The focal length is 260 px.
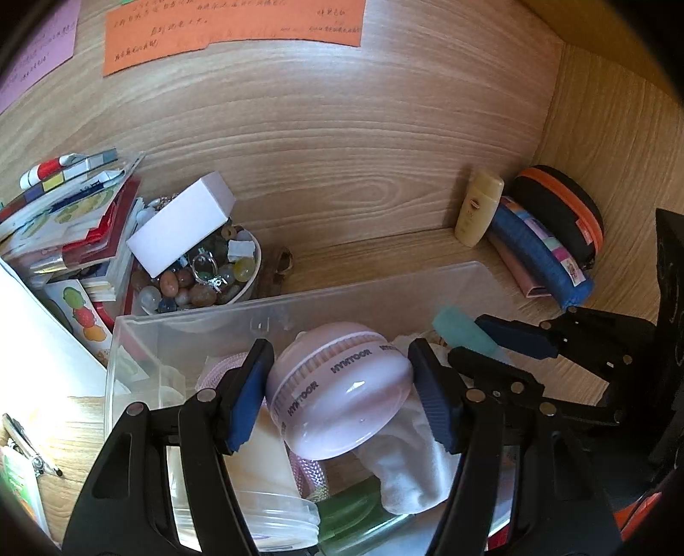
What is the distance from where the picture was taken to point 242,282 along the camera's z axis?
178 millimetres

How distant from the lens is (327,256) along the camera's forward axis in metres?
0.286

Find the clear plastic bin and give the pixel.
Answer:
[385,285]

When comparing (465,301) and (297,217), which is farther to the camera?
(297,217)

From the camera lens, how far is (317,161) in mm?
223

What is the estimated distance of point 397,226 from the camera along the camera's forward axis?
1.048 feet

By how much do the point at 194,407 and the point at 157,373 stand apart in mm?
117

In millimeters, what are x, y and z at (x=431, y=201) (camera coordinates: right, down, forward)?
(112, -99, 311)

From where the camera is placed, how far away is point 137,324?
11.7 cm

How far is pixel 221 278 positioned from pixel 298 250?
122 millimetres

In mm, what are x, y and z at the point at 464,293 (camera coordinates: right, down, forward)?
(99, 11, 199)

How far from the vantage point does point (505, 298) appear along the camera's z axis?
0.162 meters

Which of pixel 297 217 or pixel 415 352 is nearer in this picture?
pixel 415 352

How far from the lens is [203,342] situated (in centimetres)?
15.5

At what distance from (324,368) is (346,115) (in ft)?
0.685

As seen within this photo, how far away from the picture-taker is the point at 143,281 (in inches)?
5.91

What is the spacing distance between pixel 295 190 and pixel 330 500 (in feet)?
0.793

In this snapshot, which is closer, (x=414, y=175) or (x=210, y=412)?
(x=210, y=412)

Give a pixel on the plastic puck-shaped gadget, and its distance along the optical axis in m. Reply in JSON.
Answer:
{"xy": [342, 393], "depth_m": 0.080}
